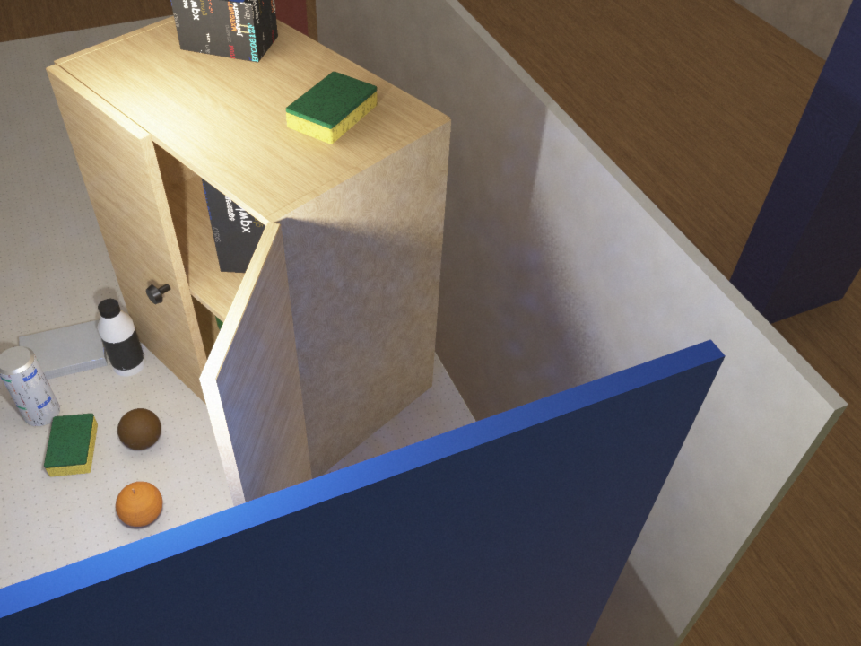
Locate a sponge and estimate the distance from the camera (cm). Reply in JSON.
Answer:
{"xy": [331, 107], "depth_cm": 91.4}

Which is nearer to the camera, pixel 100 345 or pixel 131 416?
pixel 131 416

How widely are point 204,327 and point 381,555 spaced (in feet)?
2.650

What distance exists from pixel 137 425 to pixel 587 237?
73.6cm

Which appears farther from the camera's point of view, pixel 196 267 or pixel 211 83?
pixel 196 267

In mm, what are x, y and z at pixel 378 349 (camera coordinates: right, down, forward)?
(-72, 37, 1125)

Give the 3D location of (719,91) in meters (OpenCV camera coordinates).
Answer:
(1.168, -0.936, 3.275)

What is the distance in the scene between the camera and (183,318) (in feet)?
3.705

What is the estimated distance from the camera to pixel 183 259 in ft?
3.712

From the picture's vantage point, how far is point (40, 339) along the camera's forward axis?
52.42 inches

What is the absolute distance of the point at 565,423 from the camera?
64.5cm

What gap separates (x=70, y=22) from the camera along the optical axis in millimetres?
3420

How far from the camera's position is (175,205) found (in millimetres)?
1210

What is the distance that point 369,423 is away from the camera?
4.026 ft

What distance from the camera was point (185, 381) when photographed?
129.4 cm

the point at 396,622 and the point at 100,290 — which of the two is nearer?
the point at 396,622

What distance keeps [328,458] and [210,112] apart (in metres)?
0.521

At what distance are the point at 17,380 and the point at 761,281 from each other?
6.281 ft
